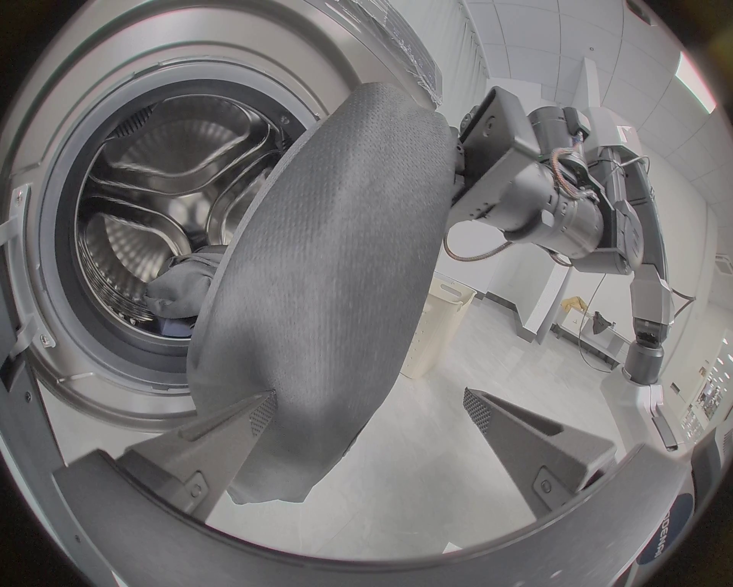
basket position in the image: (439, 321)
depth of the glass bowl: Can't see any glass bowl
